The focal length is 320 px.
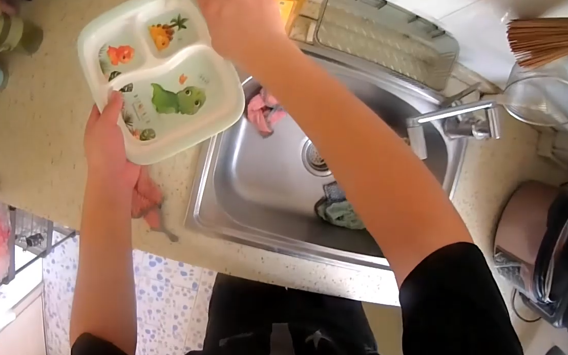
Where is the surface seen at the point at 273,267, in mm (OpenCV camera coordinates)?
(-18, 185, 635)

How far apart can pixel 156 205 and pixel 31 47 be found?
1.562 ft

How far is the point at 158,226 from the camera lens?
1.943ft

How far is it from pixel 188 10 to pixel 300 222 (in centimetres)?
57.1

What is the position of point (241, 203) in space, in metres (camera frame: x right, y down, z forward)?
(-0.098, 0.059, 0.731)

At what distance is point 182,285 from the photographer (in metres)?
1.433

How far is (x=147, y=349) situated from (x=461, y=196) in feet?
5.399

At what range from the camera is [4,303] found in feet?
2.842

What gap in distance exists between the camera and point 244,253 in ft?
2.048

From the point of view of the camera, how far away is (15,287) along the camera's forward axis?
981mm

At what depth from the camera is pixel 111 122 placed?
13.54 inches

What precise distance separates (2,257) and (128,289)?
0.719m

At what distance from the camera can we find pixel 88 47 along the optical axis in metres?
0.344

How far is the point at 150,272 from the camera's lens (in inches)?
55.78

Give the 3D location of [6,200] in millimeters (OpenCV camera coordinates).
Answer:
(-657, 53, 541)

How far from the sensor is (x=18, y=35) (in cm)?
39.8
